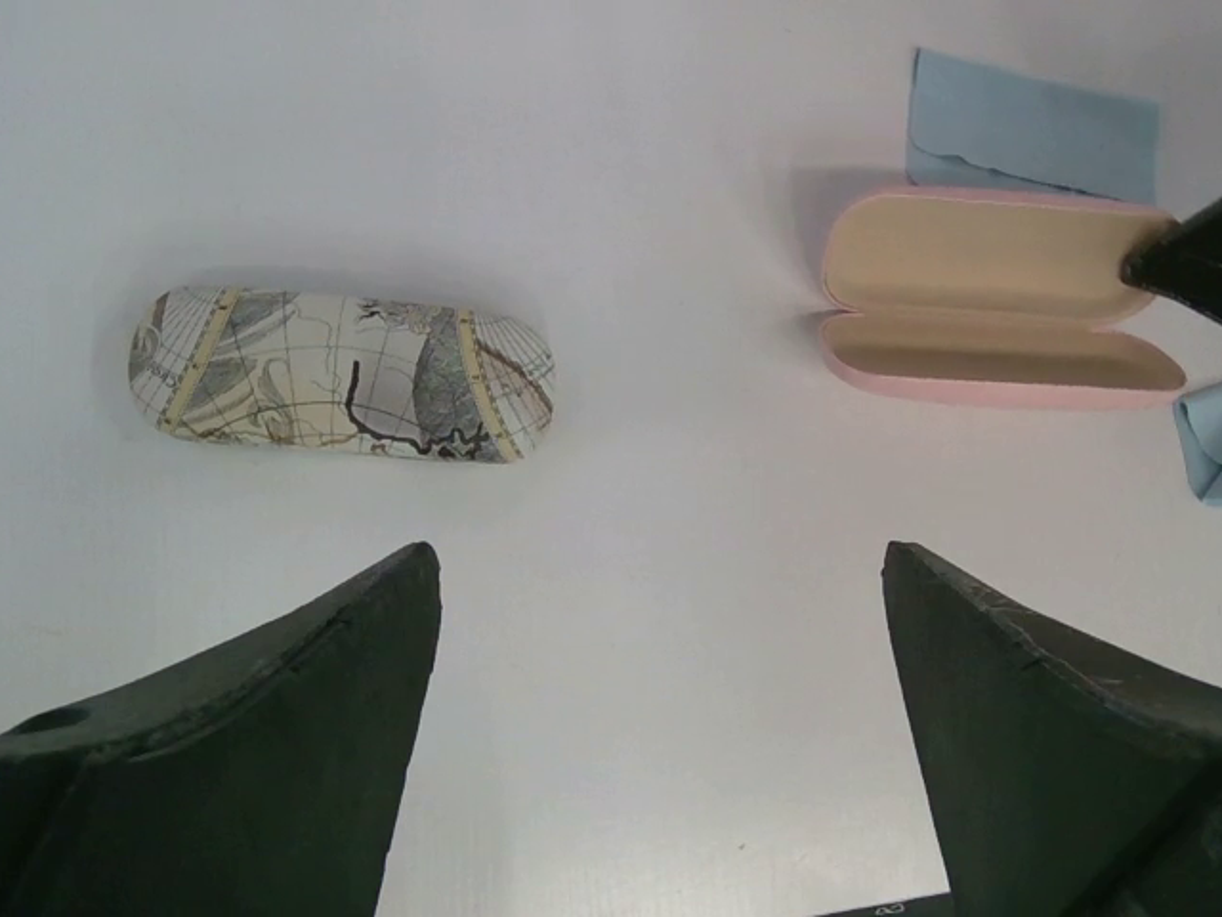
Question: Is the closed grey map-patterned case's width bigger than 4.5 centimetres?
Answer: yes

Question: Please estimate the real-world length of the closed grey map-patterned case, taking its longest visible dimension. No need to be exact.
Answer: 16 centimetres

